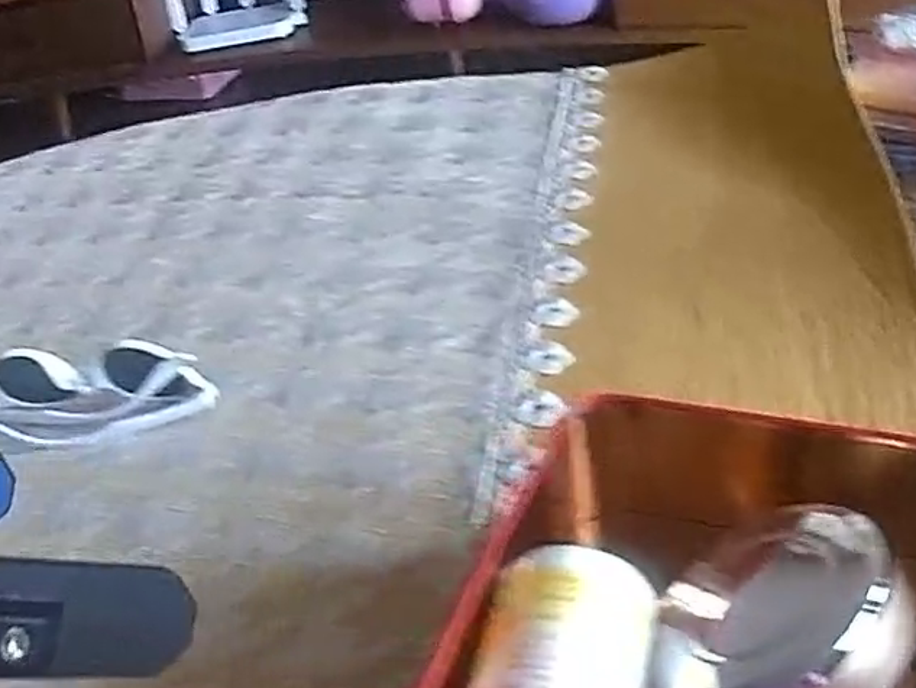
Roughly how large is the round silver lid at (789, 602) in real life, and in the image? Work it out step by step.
Real span ≈ 7.2 cm
Opposite edges: (657, 664), (892, 555)
Span in pixels = sqrt((892 - 657)^2 + (664 - 555)^2) = 259 px
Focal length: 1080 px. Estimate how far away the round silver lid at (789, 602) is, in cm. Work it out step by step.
Depth = focal length * real span / span in pixels = 1080 * 7.2 / 259 = 30.0 cm
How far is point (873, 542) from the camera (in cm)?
29.5
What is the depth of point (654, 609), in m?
0.300
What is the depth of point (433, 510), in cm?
40.2
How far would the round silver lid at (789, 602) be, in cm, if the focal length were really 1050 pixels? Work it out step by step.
Depth = focal length * real span / span in pixels = 1050 * 7.2 / 259 = 29.2 cm
